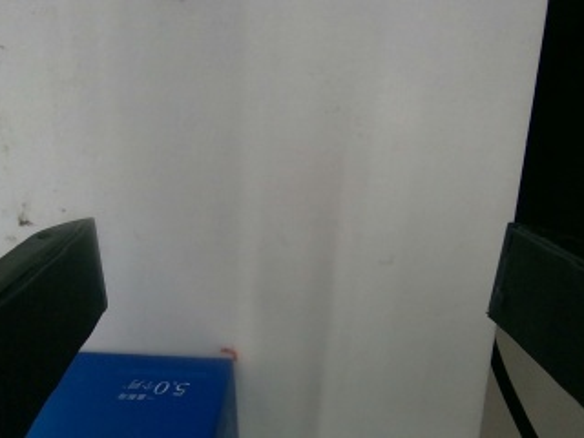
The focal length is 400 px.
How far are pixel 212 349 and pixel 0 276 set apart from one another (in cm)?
17.3

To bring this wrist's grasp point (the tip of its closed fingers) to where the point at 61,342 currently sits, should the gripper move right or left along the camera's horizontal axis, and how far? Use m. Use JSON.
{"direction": "left", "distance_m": 0.044}

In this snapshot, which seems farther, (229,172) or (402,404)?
(402,404)

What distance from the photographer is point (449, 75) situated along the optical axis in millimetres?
188

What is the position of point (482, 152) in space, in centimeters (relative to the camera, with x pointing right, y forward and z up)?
(9.1, 19.7, 3.2)

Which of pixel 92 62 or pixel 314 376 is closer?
pixel 92 62

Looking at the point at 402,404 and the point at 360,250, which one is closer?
the point at 360,250

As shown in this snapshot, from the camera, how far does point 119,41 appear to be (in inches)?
7.14

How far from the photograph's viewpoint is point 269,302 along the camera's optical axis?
0.22 meters

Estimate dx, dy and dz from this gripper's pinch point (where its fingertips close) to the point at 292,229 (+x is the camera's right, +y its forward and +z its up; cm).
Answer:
(0.0, 9.2, 0.2)

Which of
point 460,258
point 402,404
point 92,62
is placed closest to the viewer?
point 92,62

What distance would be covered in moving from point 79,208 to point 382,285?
166 mm

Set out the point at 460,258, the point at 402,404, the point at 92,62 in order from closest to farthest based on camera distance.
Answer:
the point at 92,62
the point at 460,258
the point at 402,404

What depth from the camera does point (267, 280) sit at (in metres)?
0.21

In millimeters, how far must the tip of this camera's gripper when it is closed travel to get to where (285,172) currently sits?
90

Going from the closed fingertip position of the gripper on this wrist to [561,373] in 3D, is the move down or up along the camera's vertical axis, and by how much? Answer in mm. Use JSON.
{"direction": "down", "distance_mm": 21}

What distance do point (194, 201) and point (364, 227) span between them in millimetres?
88

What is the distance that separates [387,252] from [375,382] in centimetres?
7.8

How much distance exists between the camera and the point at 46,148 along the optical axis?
194mm

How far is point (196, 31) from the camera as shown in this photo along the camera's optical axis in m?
0.18

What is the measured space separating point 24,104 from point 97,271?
15.2 centimetres

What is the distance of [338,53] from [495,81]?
73 millimetres

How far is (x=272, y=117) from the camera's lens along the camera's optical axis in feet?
0.63

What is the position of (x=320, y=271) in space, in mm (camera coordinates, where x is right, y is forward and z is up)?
(15, 212, -28)

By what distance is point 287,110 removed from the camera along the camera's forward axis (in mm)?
191

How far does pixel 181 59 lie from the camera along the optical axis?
0.604 ft

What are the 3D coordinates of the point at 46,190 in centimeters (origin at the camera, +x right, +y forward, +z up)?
(-13.1, 20.0, 1.5)
